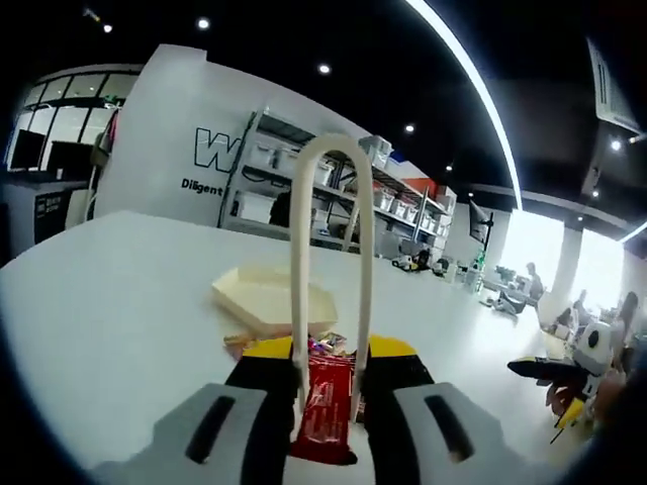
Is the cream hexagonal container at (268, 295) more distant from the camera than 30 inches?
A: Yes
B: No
B

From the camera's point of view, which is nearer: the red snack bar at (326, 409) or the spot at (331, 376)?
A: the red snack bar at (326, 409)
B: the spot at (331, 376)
A

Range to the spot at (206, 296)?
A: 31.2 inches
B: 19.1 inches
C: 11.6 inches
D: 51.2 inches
C

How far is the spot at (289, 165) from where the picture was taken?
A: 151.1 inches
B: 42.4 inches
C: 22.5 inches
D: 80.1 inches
D

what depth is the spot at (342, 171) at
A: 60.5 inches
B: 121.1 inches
B

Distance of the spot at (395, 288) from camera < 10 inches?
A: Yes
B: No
B

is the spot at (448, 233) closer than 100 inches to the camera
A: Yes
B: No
B

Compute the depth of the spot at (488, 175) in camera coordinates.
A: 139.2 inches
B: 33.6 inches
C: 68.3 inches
A

